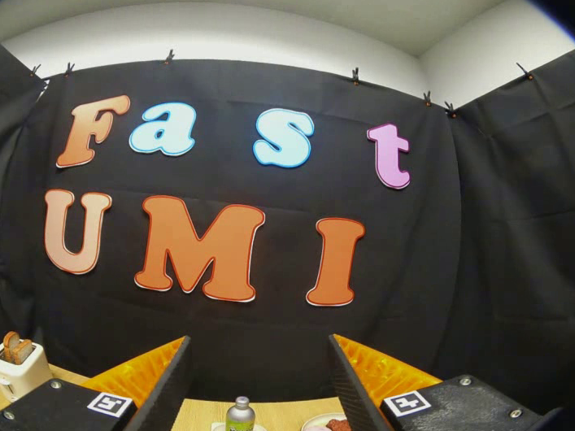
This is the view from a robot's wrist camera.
- How far does the small green bottle at pixel (240, 421) sit from pixel (168, 143) (cm)?
- 84.1 centimeters
- Is pixel (274, 376) further back in the scene than the small green bottle at pixel (240, 421)?
- yes
- Say the depth of pixel (168, 143). Report lengths in cm.
- 72.3 centimeters
- Give the depth of pixel (204, 147) relative to the camera. Report lengths in cm.
- 74.0 centimeters
- If I'm looking through this camera, how far away is pixel (206, 335) (cm)?
- 66.2 centimeters
- Give me the range from the camera to pixel (74, 97). Report lengths in cm.
- 67.1 centimeters
